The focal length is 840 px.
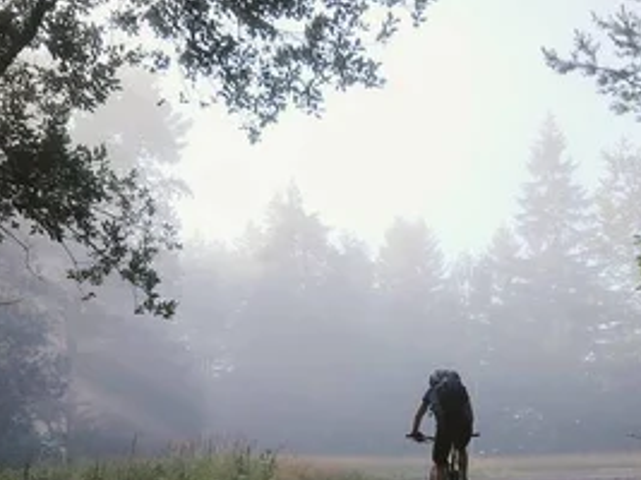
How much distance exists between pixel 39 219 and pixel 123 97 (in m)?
47.3

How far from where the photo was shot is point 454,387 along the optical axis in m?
11.0

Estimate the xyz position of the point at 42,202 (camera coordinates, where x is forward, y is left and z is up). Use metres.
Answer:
(10.48, 3.41, 0.43)

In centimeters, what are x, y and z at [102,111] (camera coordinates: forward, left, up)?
(5798, 1463, 843)

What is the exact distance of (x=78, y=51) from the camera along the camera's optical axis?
37.3ft

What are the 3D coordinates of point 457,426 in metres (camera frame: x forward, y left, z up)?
(10.71, -1.78, -2.43)

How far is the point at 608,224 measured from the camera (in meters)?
75.2

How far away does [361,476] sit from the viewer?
21.0 metres

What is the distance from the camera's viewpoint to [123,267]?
1183 cm

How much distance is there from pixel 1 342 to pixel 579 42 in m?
33.8

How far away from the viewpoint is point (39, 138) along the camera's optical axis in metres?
11.0

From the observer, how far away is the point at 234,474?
14828 mm

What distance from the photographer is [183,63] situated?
11.4m

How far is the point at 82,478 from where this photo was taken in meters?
12.9

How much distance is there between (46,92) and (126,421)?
47444 mm
